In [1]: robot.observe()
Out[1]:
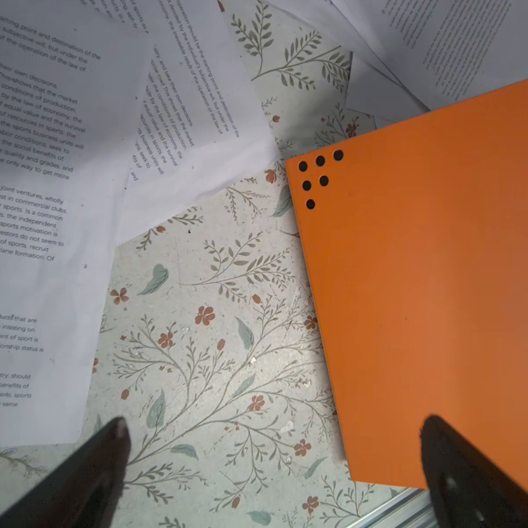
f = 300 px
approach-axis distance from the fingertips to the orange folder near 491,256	12 centimetres
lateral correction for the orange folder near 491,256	right
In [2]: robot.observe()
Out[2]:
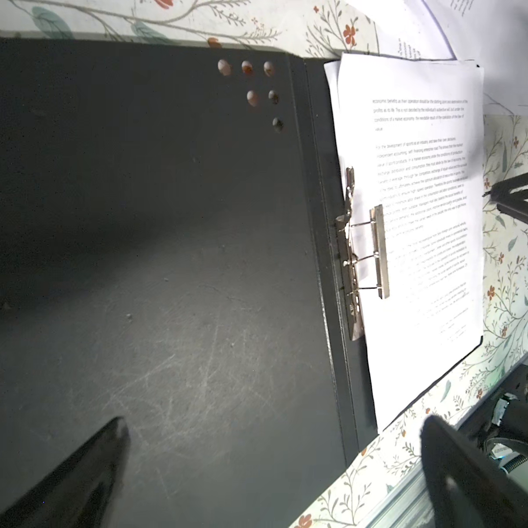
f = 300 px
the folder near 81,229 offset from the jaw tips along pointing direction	7 centimetres
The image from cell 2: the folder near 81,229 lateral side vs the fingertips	left
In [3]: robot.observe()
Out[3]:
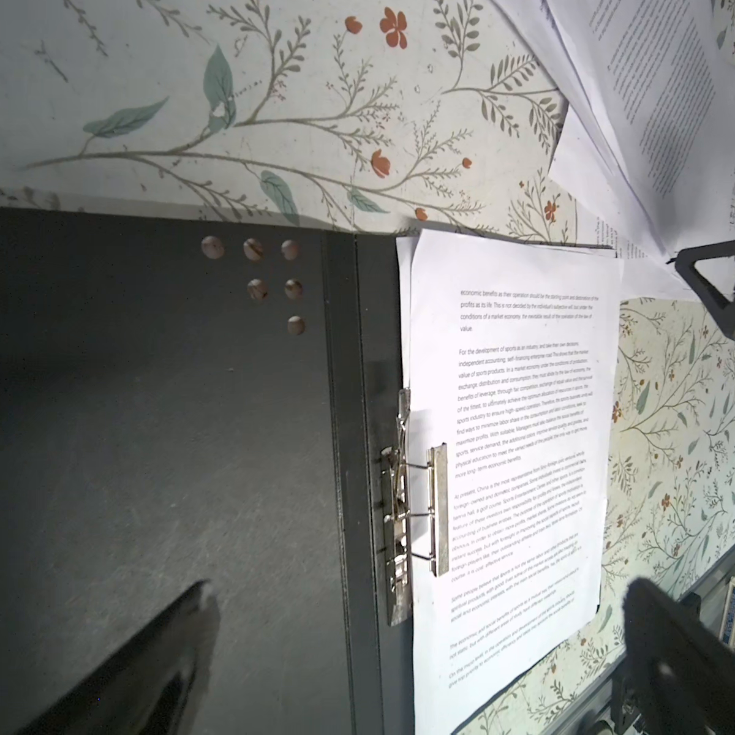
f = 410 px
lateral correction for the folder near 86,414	left: 11 centimetres
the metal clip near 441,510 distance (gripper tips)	13 centimetres
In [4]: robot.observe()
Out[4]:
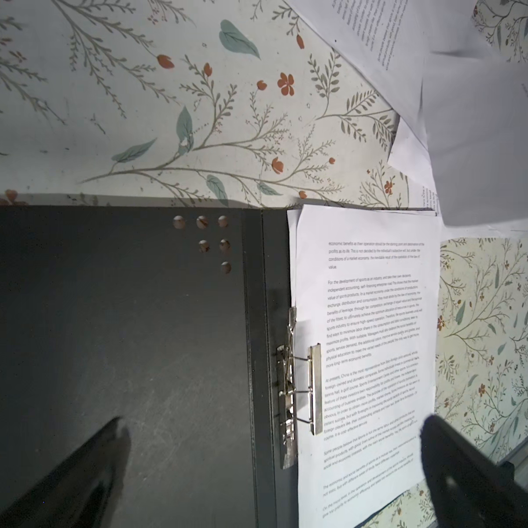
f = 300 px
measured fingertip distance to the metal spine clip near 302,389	17 centimetres
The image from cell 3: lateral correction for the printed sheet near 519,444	right
